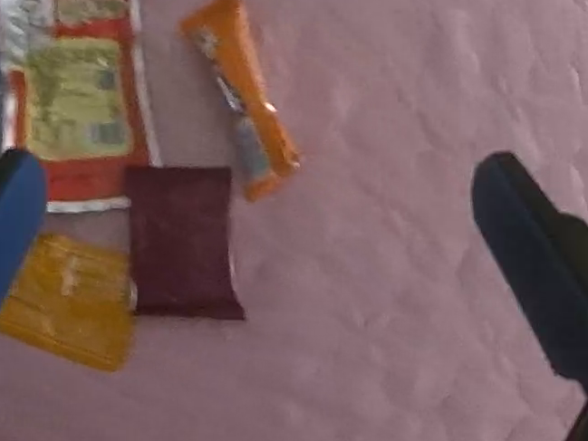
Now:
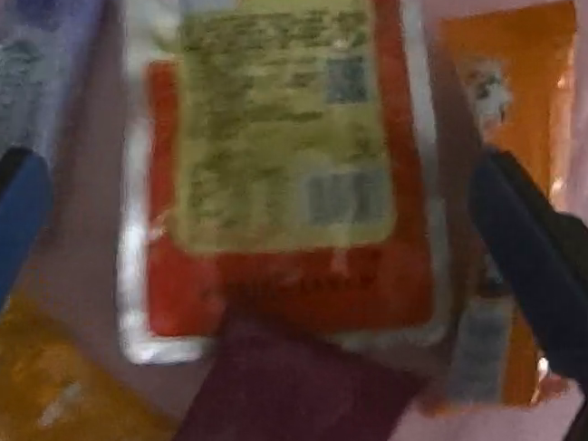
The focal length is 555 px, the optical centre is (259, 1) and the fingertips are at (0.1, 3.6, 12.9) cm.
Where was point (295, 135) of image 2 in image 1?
[82, 104]
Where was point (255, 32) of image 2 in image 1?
[62, 56]
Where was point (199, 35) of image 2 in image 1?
[35, 58]
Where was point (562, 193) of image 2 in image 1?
[262, 83]
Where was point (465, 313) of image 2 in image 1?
[234, 128]
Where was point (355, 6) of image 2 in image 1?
[110, 47]
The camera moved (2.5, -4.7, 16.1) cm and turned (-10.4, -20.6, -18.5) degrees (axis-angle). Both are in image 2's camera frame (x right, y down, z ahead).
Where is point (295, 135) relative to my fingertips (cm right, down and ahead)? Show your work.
Same point in image 1: (82, 104)
Lens distortion: small
With the camera's turn undone = (82, 104) rotated by (10.4, 20.6, 18.5) degrees = (279, -26)
Parallax in y = -26 - 135 = -161 px
Pixels from centre = -26 - 1 = -27 px
Depth = (focal length * move down - pixels from centre * move ahead) / parallax = (555 * (-4.7) - (-27) * 16.1) / (-161) = (-2608.5 - (-434.7)) / (-161) = -2173.8 / (-161) = 13.5 cm
Right of the camera = (x - centre x) * depth / focal length = (295 - 259) * 13.5 / 555 = 0.9 cm
Down from the camera = (y - centre y) * depth / focal length = (135 - 1) * 13.5 / 555 = 3.3 cm
Offset = (right, down, depth) - fingertips = (0.9, 3.3, 13.5) - (0.1, 3.6, 12.9) = (0.8, -0.3, 0.6) cm
Between the fingers? maybe
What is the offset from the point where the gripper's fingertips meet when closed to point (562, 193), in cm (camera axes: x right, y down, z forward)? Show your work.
Same point in image 1: (262, 83)
Lens distortion: too large to triangulate
Depth: about 11.5 cm
Right of the camera: about 7.4 cm
Down from the camera: about 4.7 cm
Offset = (right, down, depth) - fingertips = (7.4, 4.7, 11.5) - (0.1, 3.6, 12.9) = (7.3, 1.1, -1.4) cm
Between the fingers? no
